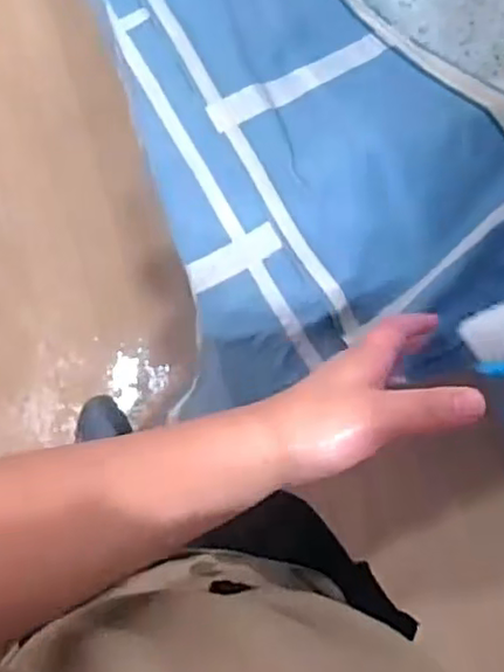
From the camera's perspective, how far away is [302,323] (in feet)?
1.919

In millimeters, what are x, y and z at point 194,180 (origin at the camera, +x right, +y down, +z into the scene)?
(-48, -132, 581)

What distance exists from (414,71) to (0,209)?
97.1 cm

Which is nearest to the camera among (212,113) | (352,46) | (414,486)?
(212,113)

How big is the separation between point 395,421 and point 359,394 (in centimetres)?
2.4

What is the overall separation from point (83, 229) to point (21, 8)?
44.9 centimetres

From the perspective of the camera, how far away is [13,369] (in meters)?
1.388

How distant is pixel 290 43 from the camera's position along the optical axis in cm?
61.6

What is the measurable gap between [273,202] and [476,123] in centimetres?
19.6

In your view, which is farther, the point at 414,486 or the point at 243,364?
the point at 414,486

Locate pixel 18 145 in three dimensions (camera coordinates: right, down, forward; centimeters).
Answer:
(-45.6, -37.2, 132.8)

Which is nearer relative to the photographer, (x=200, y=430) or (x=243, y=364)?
(x=200, y=430)

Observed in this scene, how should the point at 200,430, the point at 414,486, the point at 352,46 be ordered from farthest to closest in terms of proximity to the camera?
the point at 414,486 > the point at 352,46 > the point at 200,430

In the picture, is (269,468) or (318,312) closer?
(269,468)

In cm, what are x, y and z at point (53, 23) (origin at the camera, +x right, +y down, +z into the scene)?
(-38.7, -60.5, 128.7)

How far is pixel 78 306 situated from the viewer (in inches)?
55.37

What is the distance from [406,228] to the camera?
578 millimetres

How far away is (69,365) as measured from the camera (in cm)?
140.5

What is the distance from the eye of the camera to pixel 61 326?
4.600 ft

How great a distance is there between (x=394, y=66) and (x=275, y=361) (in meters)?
0.297

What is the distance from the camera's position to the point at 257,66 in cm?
58.3

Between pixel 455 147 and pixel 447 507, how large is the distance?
75.7 cm

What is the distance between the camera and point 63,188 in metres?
1.358
